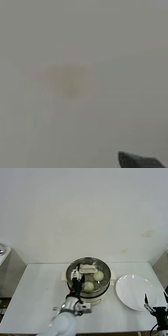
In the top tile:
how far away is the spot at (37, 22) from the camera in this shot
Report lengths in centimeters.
71.3 cm
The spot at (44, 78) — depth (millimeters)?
724 mm
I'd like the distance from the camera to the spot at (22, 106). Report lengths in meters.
0.714 m
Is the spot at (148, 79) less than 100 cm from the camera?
yes
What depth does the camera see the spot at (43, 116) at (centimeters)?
72.9 cm
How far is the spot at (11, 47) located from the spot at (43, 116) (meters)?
0.151 m
